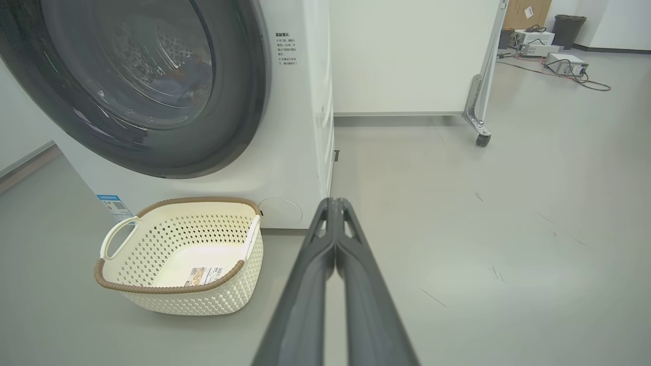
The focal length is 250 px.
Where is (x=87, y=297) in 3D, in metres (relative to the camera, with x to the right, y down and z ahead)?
(-0.533, 0.260, 0.543)

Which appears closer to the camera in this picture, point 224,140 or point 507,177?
point 224,140

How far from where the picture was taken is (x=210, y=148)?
0.441 metres

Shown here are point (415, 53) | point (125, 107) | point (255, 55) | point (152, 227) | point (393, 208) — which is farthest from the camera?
point (415, 53)

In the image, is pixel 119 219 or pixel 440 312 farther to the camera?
pixel 119 219

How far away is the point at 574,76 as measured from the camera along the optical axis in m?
1.570

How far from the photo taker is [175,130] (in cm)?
44.5

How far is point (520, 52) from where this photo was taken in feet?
6.702

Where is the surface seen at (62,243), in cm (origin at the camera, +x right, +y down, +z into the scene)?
(-73.4, 17.1, 67.6)

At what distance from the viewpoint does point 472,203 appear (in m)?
0.719

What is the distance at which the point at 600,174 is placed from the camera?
0.785m

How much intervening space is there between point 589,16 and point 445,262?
3095mm

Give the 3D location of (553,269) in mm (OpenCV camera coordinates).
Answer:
(517, 197, 545)

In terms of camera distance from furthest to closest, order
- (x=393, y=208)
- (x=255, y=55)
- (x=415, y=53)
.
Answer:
(x=415, y=53) > (x=393, y=208) > (x=255, y=55)

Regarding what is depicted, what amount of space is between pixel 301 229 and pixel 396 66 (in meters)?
0.708

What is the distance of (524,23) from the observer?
2176 millimetres

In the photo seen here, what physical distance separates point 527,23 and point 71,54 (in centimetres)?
313.6

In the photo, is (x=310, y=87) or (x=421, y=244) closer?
(x=310, y=87)

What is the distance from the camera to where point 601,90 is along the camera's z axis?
1.361 m

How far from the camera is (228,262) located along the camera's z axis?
600 millimetres

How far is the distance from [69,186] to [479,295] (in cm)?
133.5

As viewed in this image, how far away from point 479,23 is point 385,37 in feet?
1.055

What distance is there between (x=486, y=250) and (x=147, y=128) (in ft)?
2.536
